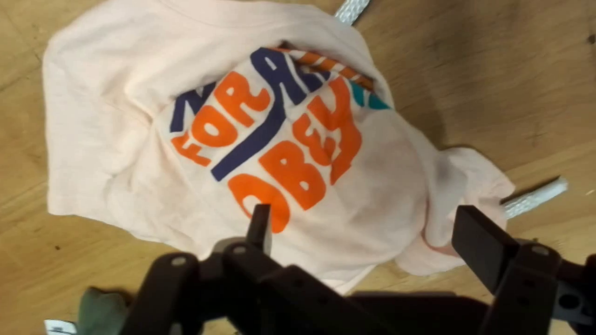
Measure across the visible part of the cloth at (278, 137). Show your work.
Actual size ≈ 36.2 cm
Endpoints: (44, 80), (509, 194)
Apparent size = √((509 - 44)² + (194 - 80)²) = 479 px
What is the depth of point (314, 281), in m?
0.091
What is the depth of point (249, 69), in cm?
21.6
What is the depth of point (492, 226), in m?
0.134
